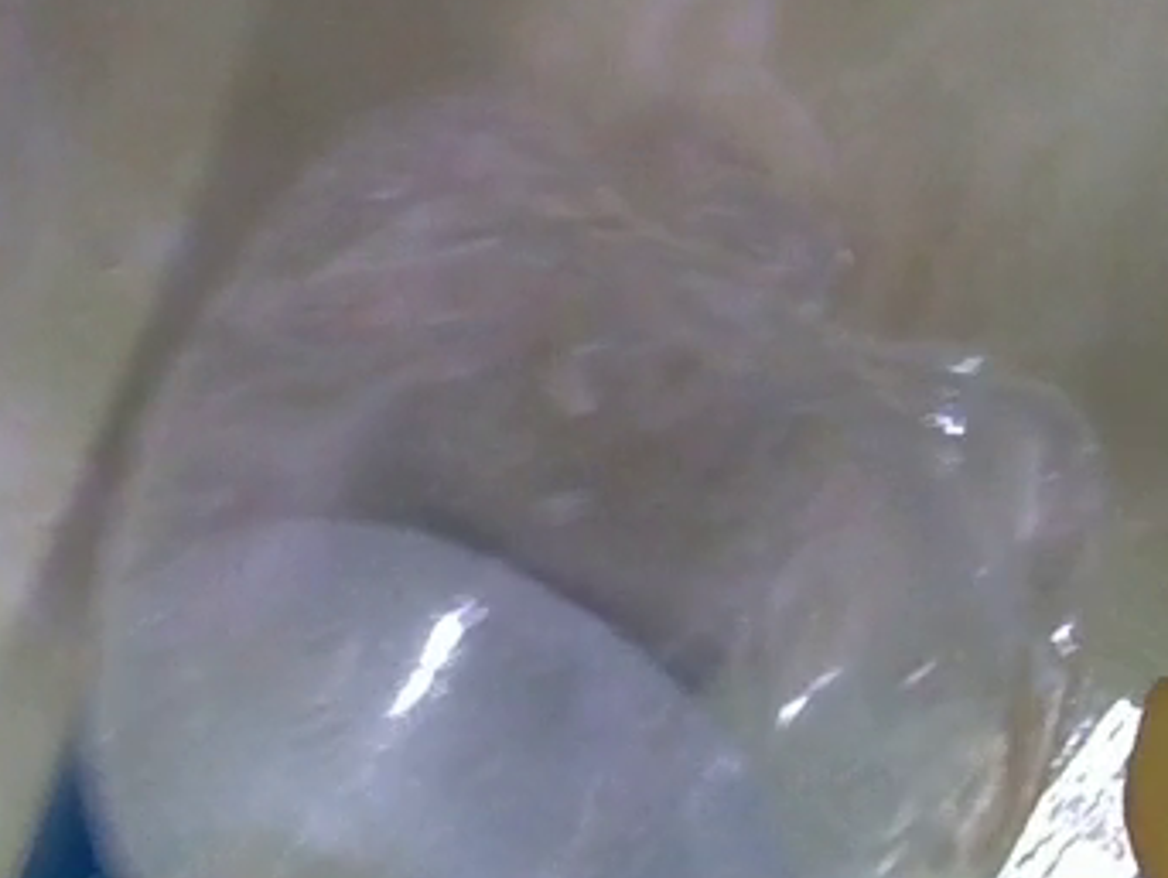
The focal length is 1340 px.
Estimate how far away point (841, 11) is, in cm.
11.2
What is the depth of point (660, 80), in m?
0.117
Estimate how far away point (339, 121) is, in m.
0.126
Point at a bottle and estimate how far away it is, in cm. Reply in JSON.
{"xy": [578, 633], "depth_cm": 12.7}
